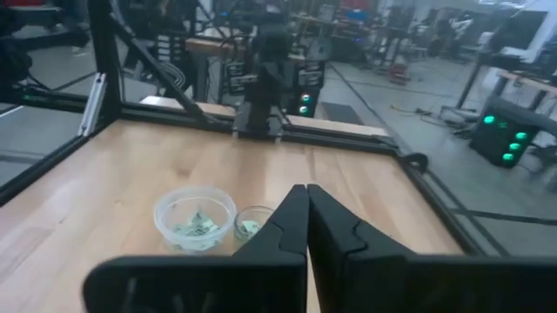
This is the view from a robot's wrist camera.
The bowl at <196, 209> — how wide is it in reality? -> 105 millimetres
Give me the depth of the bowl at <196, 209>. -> 419 millimetres
